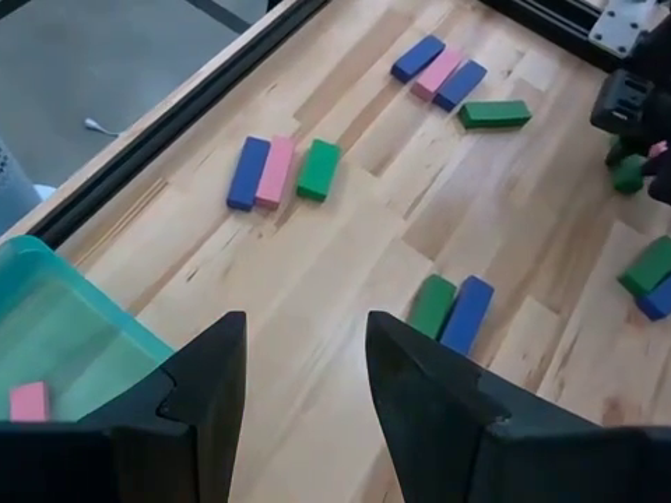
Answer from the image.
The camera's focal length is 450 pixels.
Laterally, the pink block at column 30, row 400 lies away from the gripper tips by 18.8cm left.
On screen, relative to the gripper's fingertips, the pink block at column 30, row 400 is lower.
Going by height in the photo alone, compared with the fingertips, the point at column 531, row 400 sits lower.
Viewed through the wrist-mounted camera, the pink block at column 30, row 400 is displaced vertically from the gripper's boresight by 15.9cm down.
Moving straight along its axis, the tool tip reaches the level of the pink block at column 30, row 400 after 17.8cm.
